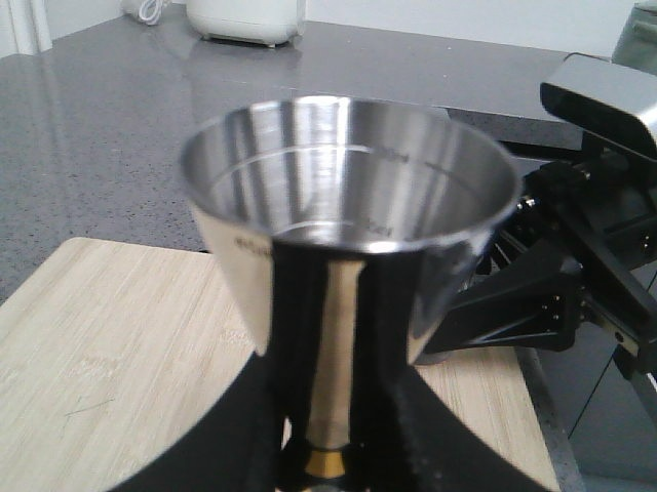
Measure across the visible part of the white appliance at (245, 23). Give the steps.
Actual size ≈ 20.8 cm
Endpoints: (191, 23), (304, 23)
Size in the image = 304 − 191 = 113 px
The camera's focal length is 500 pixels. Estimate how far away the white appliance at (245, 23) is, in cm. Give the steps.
Depth = focal length × actual size / size in the image = 500 × 20.8 / 113 = 92.0 cm
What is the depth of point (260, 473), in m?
0.06
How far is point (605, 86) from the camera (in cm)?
21.7
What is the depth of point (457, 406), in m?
0.24
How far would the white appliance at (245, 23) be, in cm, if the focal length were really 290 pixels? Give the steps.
Depth = focal length × actual size / size in the image = 290 × 20.8 / 113 = 53.4 cm
